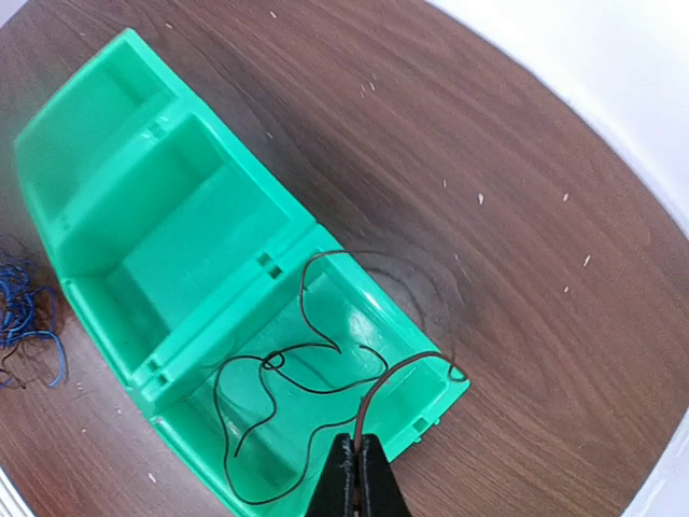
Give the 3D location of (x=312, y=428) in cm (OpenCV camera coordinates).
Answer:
(-2.7, 12.5, 24.5)

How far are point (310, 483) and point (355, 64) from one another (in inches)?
13.86

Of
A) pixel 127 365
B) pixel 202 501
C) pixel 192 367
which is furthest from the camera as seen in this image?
pixel 202 501

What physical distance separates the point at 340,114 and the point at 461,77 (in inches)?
4.90

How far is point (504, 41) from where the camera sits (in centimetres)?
32.1

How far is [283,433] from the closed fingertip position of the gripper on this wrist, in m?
0.176

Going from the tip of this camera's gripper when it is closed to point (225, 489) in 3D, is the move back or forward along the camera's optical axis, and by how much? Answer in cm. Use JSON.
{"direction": "forward", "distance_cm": 10.3}

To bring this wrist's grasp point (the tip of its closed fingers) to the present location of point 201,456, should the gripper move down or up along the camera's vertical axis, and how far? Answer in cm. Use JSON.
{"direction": "down", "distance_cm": 7.7}

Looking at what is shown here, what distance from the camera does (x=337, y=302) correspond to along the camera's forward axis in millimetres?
263

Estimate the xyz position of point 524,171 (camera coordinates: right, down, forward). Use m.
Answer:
(0.153, -0.074, 0.290)

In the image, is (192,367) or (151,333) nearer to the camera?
(192,367)

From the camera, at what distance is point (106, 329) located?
216 millimetres

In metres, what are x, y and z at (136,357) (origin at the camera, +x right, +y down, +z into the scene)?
(-0.153, 0.072, 0.225)

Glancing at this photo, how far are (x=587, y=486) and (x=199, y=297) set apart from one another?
37.4 centimetres

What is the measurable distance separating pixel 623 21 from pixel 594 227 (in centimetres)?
19.4

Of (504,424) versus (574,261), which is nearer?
(504,424)

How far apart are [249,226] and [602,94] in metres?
0.365

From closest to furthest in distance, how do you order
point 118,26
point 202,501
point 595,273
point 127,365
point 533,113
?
point 127,365
point 202,501
point 595,273
point 533,113
point 118,26

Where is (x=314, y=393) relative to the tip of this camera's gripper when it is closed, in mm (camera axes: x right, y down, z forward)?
(-27, 44, 157)

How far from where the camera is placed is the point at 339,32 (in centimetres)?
31.6

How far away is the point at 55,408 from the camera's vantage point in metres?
0.240

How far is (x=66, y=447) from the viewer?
23.3 cm

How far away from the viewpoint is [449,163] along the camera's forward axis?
11.37 inches

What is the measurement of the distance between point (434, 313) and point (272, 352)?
122mm

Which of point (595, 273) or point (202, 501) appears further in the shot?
point (595, 273)

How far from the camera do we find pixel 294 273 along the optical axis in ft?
0.635

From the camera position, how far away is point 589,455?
24.2cm
